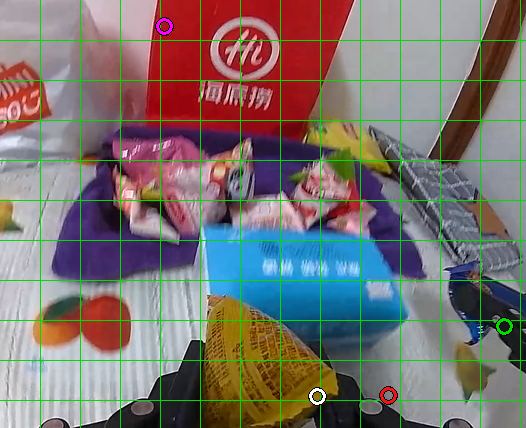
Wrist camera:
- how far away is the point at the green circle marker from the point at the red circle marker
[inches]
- 4.8 inches
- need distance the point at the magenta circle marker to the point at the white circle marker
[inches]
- 14.8 inches
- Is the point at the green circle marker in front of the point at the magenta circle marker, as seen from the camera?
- yes
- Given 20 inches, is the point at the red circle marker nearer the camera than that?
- yes
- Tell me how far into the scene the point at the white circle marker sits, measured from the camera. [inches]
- 2.8 inches
